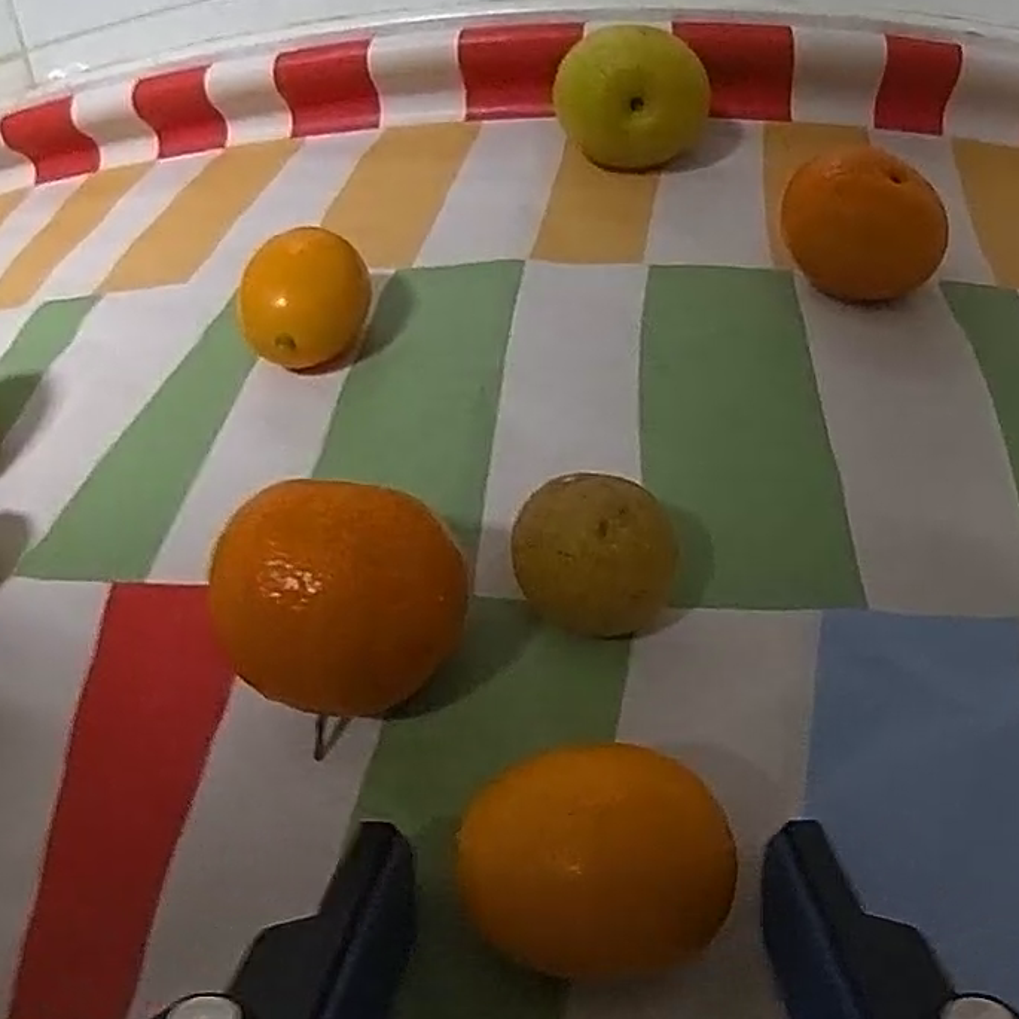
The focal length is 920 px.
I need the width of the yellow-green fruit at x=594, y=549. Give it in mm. 27 millimetres wide.
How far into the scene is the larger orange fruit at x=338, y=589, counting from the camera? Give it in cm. It's roughly 13 centimetres from the lens.
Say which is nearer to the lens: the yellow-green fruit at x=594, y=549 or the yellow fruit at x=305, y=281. Going with the yellow-green fruit.
